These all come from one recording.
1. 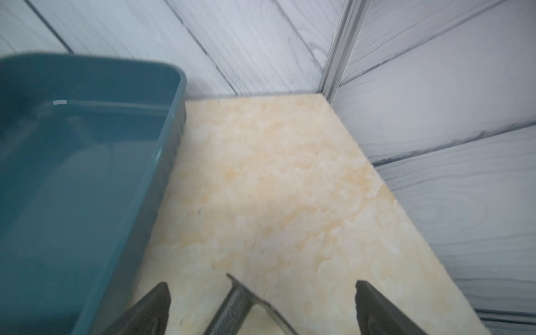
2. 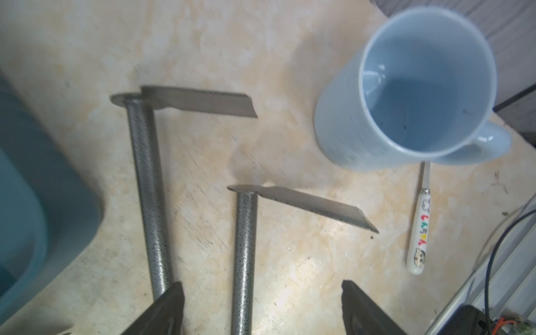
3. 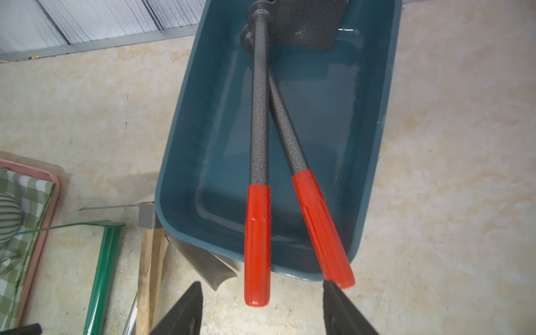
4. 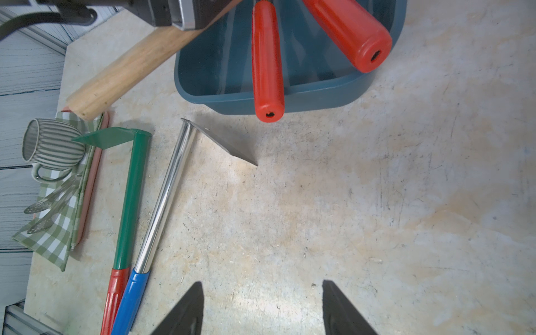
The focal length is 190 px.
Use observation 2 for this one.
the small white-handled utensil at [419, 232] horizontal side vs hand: right
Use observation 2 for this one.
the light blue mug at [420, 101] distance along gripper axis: 11.8cm
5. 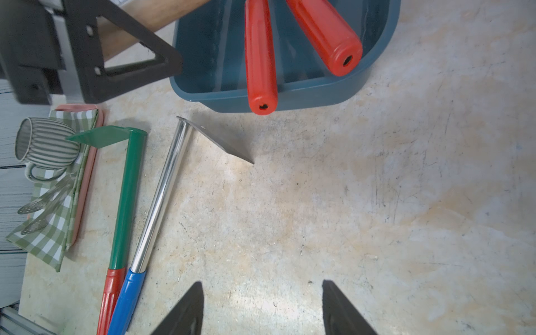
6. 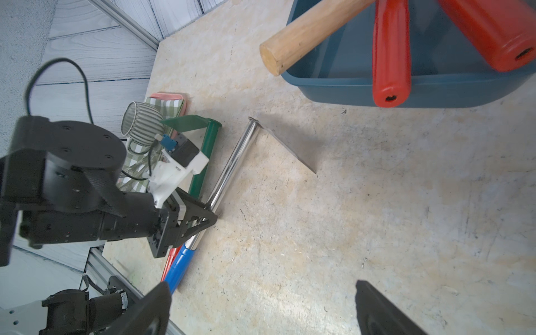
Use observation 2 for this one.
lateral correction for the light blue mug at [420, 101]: right
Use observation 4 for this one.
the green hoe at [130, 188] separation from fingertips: 33.6cm
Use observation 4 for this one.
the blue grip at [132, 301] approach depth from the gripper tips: 11.9cm
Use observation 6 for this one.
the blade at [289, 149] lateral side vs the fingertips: right
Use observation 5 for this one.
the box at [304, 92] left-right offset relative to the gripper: 3.5cm to the right
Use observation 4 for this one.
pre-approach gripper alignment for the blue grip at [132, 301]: 21.1cm to the left / 20.9cm down
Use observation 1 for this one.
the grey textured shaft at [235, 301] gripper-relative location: 2.3cm to the left / 5.4cm down / 2.5cm forward
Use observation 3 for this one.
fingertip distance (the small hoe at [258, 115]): 17.3cm
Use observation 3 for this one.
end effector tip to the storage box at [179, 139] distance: 22.1cm
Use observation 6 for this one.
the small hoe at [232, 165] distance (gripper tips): 24.9cm
